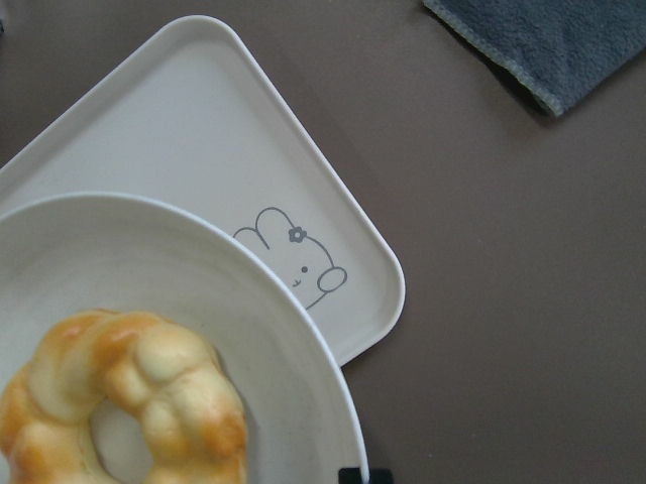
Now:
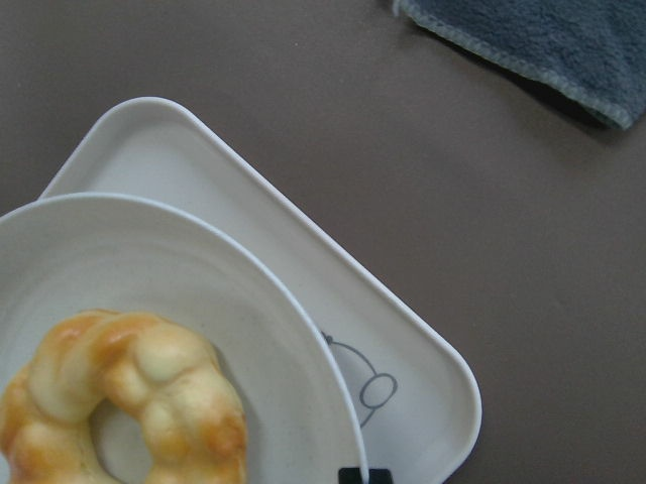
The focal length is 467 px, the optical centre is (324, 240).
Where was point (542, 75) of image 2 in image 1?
[506, 62]
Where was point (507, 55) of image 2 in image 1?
[484, 42]
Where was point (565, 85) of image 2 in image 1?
[520, 73]
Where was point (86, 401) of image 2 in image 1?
moved
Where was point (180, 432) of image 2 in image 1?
moved
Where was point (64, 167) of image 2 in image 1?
[127, 58]
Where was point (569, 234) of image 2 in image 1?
[500, 187]
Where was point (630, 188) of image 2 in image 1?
[552, 161]
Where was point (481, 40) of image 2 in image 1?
[469, 27]
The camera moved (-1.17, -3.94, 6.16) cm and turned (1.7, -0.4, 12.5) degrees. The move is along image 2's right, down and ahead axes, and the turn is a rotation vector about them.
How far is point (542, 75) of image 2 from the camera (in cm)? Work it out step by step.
Same point in image 1: (506, 62)
Lens distortion: small
Without the rotation = (506, 62) rotated by (-1.7, 0.4, -12.5) degrees = (467, 42)
Parallax in x = 467 - 542 = -75 px
Pixels from centre = 467 - 324 = 143 px
Depth = (focal length * move right - pixels from centre * move ahead) / parallax = (467 * (-1.17) - 143 * 6.16) / (-75) = (-546.39 - 880.88) / (-75) = -1427.27 / (-75) = 19.0 cm
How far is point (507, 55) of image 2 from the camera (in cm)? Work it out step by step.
Same point in image 1: (484, 42)
Lens distortion: small
Without the rotation = (484, 42) rotated by (-1.7, 0.4, -12.5) degrees = (441, 28)
Parallax in x = 441 - 507 = -66 px
Pixels from centre = 441 - 324 = 117 px
Depth = (focal length * move right - pixels from centre * move ahead) / parallax = (467 * (-1.17) - 117 * 6.16) / (-66) = (-546.39 - 720.72) / (-66) = -1267.11 / (-66) = 19.2 cm
